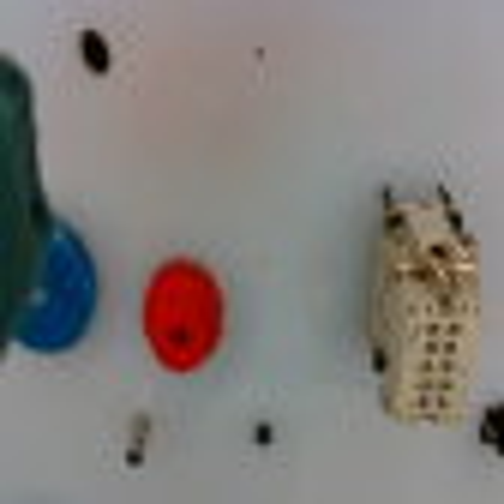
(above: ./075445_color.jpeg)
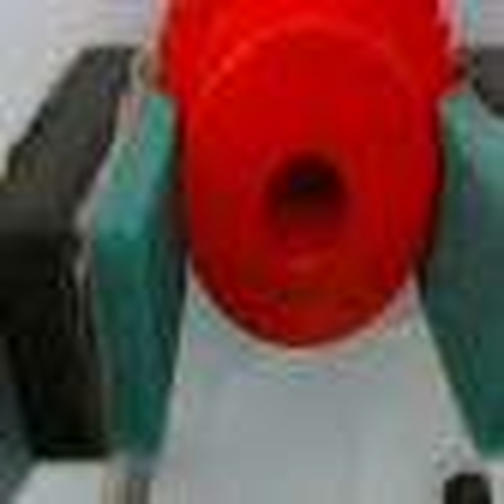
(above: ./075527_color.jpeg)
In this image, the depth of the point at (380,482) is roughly 29 centimetres.
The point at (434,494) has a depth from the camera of 30 centimetres.
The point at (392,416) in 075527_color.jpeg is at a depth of 27 centimetres.
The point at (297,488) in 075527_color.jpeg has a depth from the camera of 30 centimetres.
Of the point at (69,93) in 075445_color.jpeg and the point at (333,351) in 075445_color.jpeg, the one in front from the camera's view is the point at (69,93) in 075445_color.jpeg.
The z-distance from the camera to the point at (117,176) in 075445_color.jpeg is 35 centimetres.
